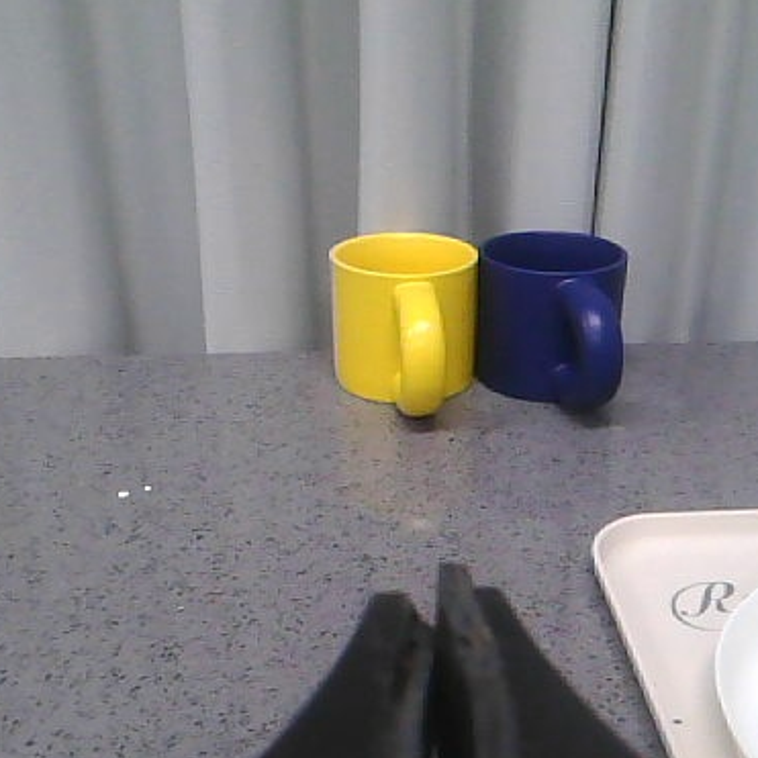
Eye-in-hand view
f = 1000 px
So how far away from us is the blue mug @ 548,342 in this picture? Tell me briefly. 58.4 cm or so.
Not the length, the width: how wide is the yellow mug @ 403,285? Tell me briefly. 8.5 cm, roughly.
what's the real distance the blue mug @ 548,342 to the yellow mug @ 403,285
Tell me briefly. Roughly 9.2 cm.
